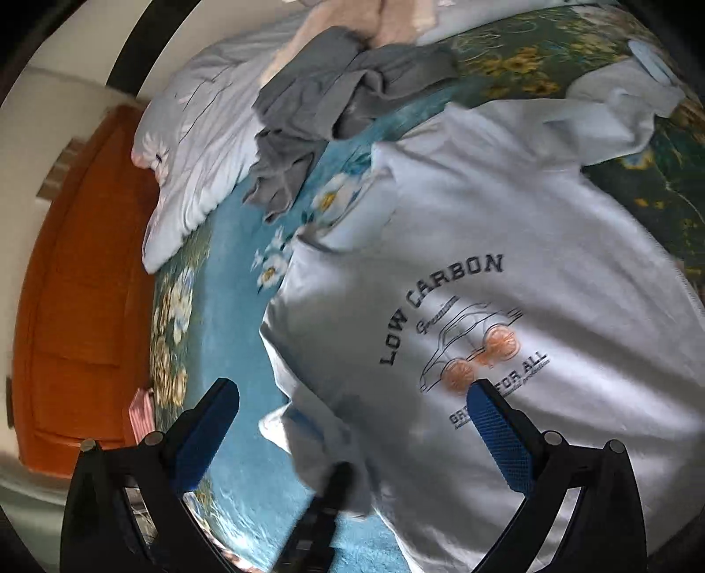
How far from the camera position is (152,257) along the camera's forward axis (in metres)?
0.687

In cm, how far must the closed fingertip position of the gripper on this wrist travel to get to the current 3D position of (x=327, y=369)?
13.6

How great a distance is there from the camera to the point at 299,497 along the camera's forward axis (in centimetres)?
25.1

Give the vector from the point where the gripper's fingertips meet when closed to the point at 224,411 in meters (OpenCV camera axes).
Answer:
(-0.050, 0.006, -0.039)

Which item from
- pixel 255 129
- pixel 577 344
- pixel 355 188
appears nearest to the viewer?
pixel 577 344

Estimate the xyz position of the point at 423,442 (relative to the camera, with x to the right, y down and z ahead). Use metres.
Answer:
(0.057, 0.108, 0.184)

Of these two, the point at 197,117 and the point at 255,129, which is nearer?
the point at 255,129

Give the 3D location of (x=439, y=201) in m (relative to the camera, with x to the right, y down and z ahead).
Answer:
(0.079, -0.090, 0.219)

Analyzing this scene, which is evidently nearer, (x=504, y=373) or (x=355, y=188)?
(x=504, y=373)

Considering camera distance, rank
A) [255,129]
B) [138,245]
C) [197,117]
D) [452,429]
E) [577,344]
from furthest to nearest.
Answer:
[138,245] → [197,117] → [255,129] → [452,429] → [577,344]

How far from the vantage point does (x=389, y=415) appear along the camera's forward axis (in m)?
0.207

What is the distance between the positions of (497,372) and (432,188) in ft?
0.540

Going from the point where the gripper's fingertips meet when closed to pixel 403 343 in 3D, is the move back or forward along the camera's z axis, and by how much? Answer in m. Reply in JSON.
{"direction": "forward", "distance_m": 0.086}

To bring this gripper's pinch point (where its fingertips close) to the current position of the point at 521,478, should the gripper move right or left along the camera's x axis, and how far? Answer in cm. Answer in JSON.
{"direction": "right", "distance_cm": 5.1}

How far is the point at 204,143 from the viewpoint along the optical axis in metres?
0.542

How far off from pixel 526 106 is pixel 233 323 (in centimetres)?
47.2

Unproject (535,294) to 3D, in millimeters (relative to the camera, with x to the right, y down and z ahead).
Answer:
(127, -6, 154)

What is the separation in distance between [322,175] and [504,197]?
0.782ft

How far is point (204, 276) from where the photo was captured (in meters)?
0.520

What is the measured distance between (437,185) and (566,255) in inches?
5.06

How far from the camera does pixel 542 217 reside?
15.7 cm

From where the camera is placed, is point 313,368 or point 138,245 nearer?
point 313,368

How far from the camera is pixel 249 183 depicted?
1.566 ft

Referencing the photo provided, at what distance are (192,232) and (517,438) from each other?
808mm

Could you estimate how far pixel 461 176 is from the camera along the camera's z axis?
209mm

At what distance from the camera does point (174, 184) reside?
2.038 ft

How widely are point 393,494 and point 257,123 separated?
57.2 cm
